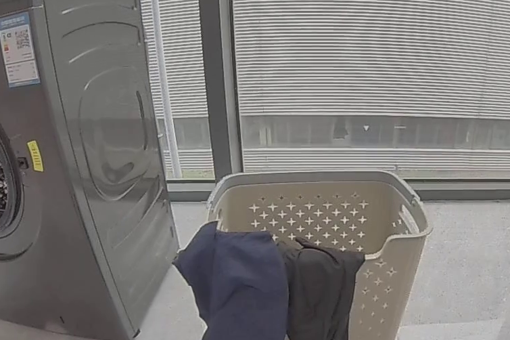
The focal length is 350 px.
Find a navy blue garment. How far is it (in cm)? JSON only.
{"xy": [233, 273], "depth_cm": 48.6}
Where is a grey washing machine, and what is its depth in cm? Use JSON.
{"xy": [8, 78], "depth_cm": 45.2}
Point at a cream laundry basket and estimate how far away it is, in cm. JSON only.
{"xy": [368, 211], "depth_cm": 77.1}
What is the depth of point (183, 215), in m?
1.276
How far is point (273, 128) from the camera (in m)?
1.320
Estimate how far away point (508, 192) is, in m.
1.326
